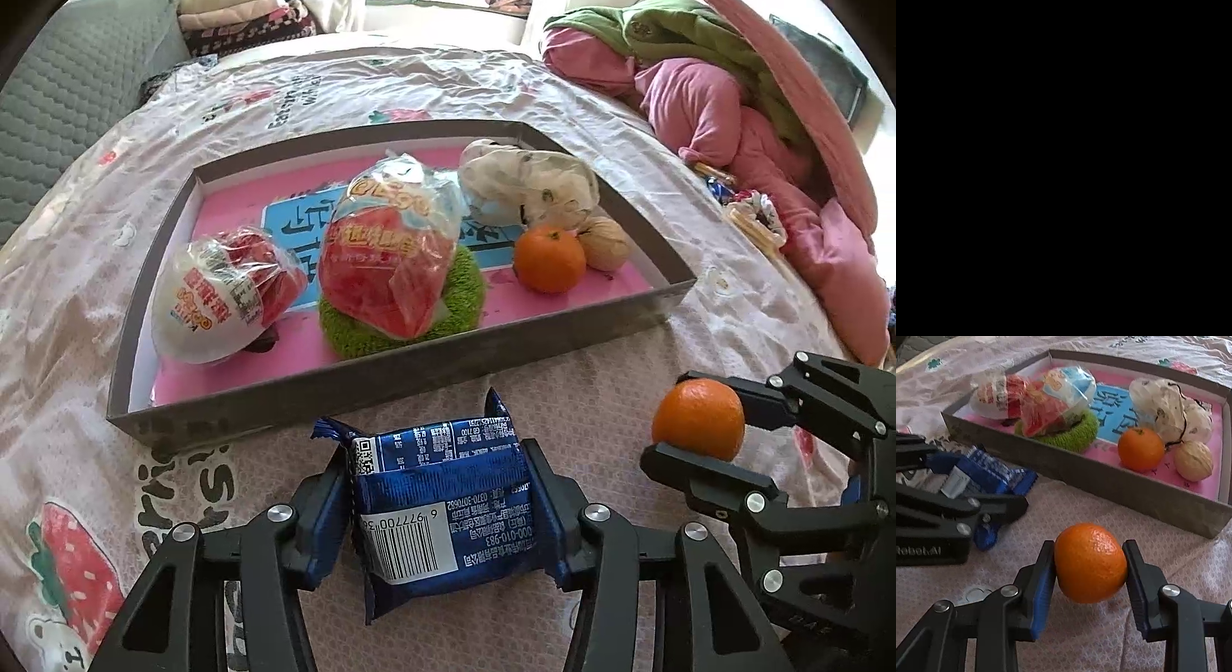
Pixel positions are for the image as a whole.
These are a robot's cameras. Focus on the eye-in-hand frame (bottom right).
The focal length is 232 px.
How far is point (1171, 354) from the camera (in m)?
0.403
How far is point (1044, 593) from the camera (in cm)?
8.2
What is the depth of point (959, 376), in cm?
34.0
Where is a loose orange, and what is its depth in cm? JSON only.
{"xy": [1090, 567], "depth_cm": 9.3}
